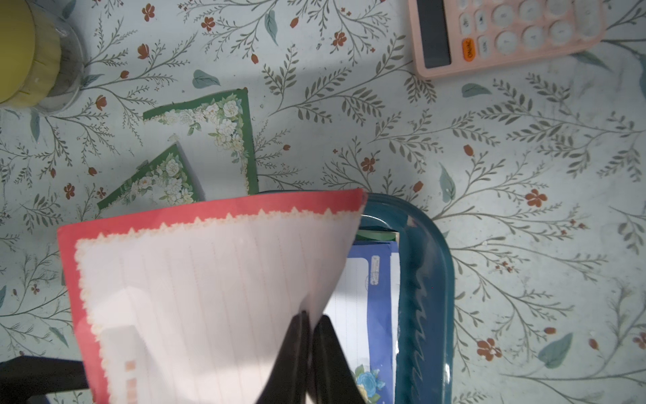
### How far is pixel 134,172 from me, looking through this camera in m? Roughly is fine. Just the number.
0.25

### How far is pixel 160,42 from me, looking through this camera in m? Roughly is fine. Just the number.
0.25

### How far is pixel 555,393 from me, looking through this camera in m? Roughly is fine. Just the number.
0.19

